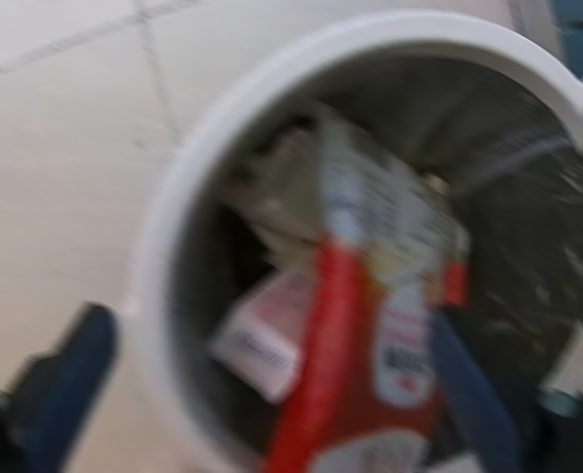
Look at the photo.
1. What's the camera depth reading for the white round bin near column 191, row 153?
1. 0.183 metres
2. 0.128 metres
1. 0.183 metres
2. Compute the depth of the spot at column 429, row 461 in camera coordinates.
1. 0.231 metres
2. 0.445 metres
1. 0.231 metres
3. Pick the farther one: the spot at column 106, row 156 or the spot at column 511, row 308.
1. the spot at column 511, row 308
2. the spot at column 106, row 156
2. the spot at column 106, row 156
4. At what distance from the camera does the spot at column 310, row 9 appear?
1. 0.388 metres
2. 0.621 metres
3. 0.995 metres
1. 0.388 metres
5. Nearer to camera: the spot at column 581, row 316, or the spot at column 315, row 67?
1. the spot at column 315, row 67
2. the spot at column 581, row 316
1. the spot at column 315, row 67
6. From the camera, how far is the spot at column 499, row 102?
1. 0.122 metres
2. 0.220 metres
2. 0.220 metres
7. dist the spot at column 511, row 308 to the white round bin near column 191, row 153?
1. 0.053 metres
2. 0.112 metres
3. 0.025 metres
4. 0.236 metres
4. 0.236 metres
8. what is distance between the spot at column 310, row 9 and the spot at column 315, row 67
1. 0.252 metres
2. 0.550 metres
1. 0.252 metres
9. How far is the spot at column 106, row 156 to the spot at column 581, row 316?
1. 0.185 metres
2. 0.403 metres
2. 0.403 metres
